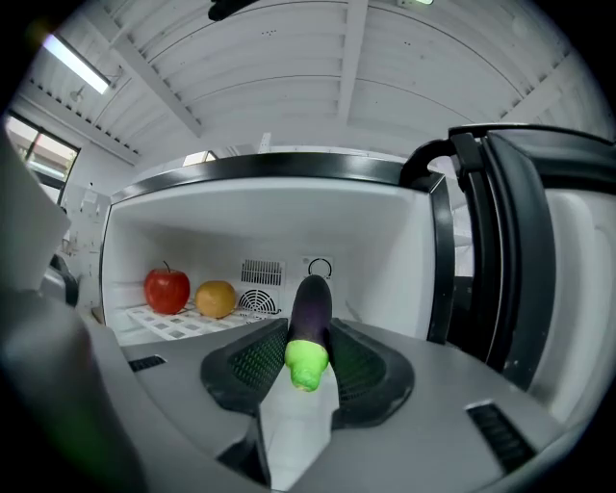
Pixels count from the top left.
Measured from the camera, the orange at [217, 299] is 19 centimeters away.
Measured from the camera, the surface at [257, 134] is 146 centimeters away.
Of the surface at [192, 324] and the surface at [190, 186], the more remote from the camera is the surface at [192, 324].
